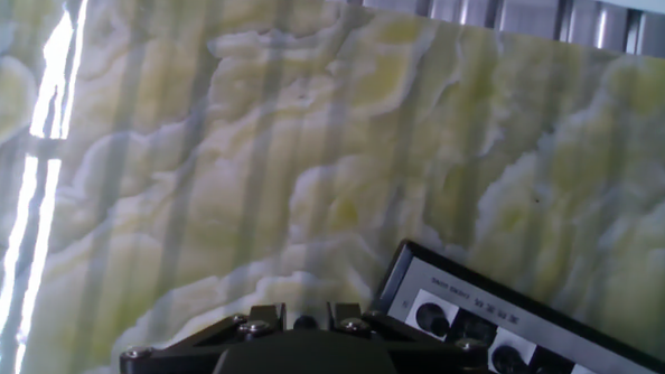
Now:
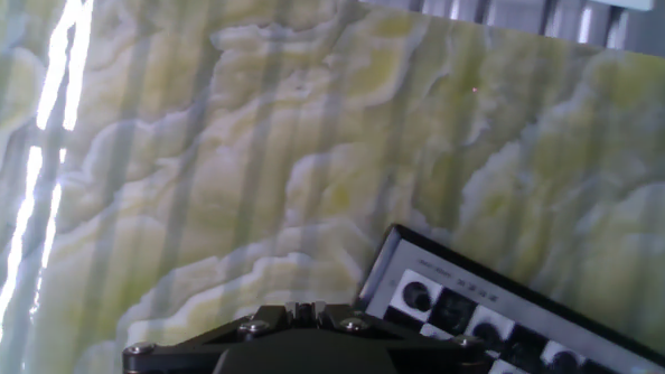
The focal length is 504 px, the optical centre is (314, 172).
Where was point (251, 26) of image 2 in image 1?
[250, 32]
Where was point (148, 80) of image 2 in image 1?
[142, 89]
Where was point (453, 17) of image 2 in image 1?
[463, 21]
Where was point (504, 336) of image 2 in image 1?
[526, 360]
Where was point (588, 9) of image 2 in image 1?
[604, 13]
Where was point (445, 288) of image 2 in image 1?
[461, 309]
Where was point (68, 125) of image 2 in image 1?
[60, 138]
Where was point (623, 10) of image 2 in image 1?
[641, 14]
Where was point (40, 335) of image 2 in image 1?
[30, 360]
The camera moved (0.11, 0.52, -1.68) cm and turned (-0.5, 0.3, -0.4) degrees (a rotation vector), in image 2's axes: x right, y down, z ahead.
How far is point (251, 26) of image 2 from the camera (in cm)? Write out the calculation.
Same point in image 1: (250, 32)
Lens distortion: small
Without the rotation = (250, 32) rotated by (0.5, -0.3, 0.4) degrees = (248, 27)
Shift in x = 248 − 251 = -3 px, too small to triangulate
Depth ≈ 30.6 cm
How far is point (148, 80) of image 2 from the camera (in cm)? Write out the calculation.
Same point in image 1: (142, 89)
Lens distortion: small
Without the rotation = (142, 89) rotated by (0.5, -0.3, 0.4) degrees = (139, 83)
Shift in x = 139 − 148 = -9 px, too small to triangulate
Depth ≈ 30.5 cm
